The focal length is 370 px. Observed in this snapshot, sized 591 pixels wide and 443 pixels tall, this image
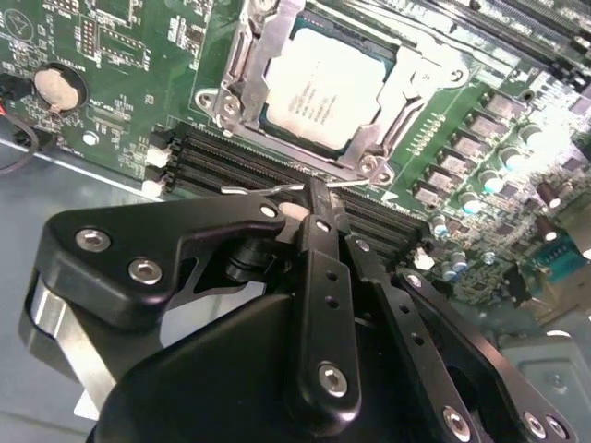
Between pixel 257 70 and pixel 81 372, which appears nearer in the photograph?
pixel 81 372

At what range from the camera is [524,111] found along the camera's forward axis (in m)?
0.156

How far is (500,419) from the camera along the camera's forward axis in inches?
3.18

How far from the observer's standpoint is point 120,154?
19.7 centimetres

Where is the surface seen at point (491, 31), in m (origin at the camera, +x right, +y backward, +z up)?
(0.075, -0.137, 0.071)

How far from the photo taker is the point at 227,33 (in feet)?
0.493

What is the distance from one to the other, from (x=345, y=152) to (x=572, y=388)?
0.486 ft

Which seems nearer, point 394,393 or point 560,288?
point 394,393

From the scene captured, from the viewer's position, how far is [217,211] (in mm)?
98

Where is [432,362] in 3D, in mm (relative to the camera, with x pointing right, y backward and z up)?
(30, -79, -31)

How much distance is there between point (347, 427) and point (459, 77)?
0.466ft

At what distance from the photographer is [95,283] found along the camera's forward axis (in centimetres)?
6.4

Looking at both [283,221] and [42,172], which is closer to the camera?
[283,221]

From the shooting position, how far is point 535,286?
0.202 metres

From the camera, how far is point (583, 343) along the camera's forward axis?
0.178 meters

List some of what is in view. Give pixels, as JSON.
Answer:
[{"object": "thin wire lever", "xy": [263, 191]}]

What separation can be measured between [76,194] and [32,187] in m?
0.019

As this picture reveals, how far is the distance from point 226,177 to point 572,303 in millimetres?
194
